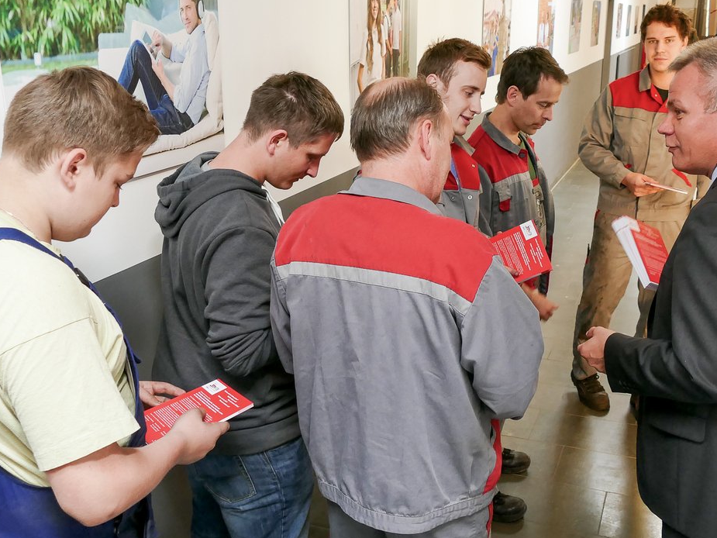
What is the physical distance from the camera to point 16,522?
4.42 feet

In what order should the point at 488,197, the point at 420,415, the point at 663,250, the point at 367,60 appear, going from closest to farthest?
the point at 420,415 → the point at 663,250 → the point at 488,197 → the point at 367,60

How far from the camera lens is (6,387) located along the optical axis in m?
1.19

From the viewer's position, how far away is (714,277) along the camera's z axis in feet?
5.26

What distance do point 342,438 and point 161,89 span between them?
1.29 metres

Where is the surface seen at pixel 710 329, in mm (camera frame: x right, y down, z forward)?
(811, 141, 1613)

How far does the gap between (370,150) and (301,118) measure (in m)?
0.38

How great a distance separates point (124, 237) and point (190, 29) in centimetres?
74

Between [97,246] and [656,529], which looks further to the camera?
[656,529]

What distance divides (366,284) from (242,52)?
5.07ft

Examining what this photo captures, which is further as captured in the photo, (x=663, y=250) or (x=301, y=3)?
(x=301, y=3)

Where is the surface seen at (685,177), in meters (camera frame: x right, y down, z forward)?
(1.81, -0.50, 3.88)

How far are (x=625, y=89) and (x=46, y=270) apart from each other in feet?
11.3

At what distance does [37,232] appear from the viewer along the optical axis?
51.7 inches

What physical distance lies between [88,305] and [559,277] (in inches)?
213

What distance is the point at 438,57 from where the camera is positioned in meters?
2.70

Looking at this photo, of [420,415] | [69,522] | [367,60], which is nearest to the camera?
[69,522]

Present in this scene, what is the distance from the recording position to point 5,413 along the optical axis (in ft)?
4.07

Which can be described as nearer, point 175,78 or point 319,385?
point 319,385

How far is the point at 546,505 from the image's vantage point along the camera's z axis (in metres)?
3.29

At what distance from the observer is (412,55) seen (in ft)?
14.7

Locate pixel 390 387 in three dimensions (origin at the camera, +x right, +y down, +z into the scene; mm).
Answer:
(73, 269, 1645)

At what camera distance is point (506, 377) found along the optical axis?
1.59 metres
